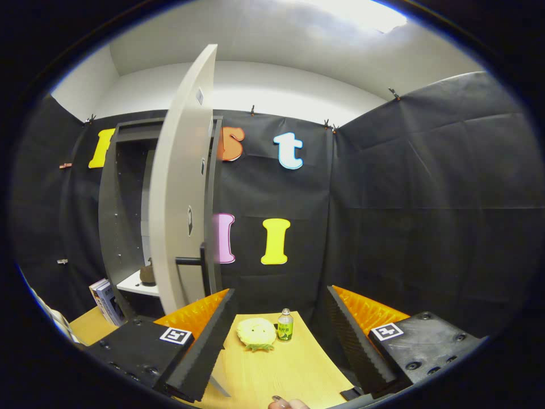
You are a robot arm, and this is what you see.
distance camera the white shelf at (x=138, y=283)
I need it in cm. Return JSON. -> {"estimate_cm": 45.8}
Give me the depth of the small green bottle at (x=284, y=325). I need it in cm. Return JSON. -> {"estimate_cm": 54.5}
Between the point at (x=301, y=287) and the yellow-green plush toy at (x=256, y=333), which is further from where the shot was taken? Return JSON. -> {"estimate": "point at (x=301, y=287)"}
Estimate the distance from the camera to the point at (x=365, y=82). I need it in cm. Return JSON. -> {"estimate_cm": 118.0}
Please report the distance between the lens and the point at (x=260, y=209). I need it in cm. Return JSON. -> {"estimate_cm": 102.0}
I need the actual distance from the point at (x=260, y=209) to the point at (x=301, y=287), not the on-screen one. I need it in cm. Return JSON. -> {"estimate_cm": 62.0}
